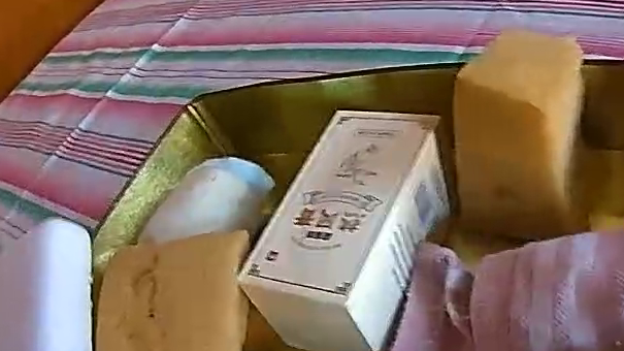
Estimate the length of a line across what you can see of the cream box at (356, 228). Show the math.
Actual span ≈ 5.7 cm
Edge pixels: (284, 196), (415, 254)
Span in pixels = √((415 − 284)² + (254 − 196)²) = 143 px
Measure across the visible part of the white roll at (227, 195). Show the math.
Actual span ≈ 5.8 cm
Edge pixels: (157, 204), (273, 190)
Span in pixels = √((273 − 157)² + (204 − 190)²) = 117 px
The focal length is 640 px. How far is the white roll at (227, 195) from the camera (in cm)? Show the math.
Distance from the camera = focal length × actual span ÷ span in pixels = 640 × 5.8 ÷ 117 = 31.7 cm
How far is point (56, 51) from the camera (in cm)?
65.7
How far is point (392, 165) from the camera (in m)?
0.24
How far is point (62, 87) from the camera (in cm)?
56.9
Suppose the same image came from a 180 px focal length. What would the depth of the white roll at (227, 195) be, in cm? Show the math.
Distance from the camera = focal length × actual span ÷ span in pixels = 180 × 5.8 ÷ 117 = 8.9 cm
